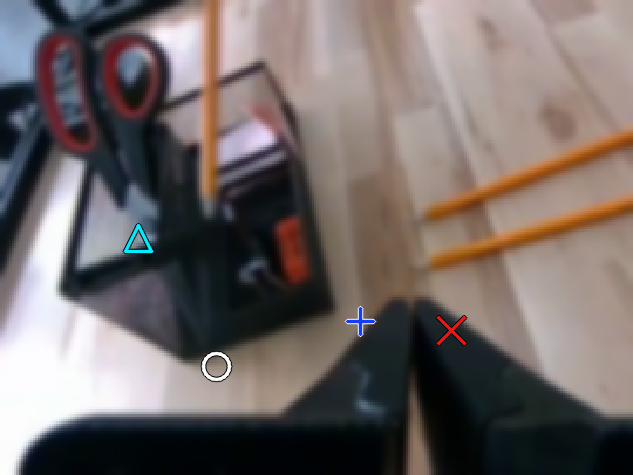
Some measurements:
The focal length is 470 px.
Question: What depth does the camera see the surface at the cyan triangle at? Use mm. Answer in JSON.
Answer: {"value_mm": 296}

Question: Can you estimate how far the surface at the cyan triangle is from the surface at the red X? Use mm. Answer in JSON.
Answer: {"value_mm": 250}

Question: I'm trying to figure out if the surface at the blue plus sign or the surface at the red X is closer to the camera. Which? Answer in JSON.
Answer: {"value": "surface at the red X"}

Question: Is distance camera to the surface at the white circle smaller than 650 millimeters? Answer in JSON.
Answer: {"value": true}

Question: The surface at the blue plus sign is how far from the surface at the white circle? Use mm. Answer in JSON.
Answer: {"value_mm": 97}

